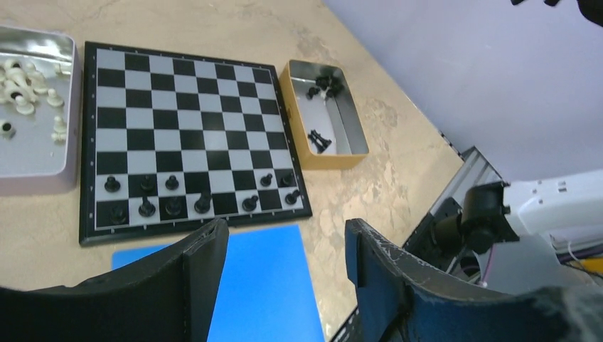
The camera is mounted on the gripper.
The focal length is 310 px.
How far does the TCP still need to travel forward to reach the level of the square chessboard at 189,156? In centimetres, please.
20.9
Please say if the square chessboard at 189,156 is on the left or right of the tool.
left
Align with the blue sheet at 267,310: left or right?
left
do i go right to grab the glossy black pawn at 111,184?
No.
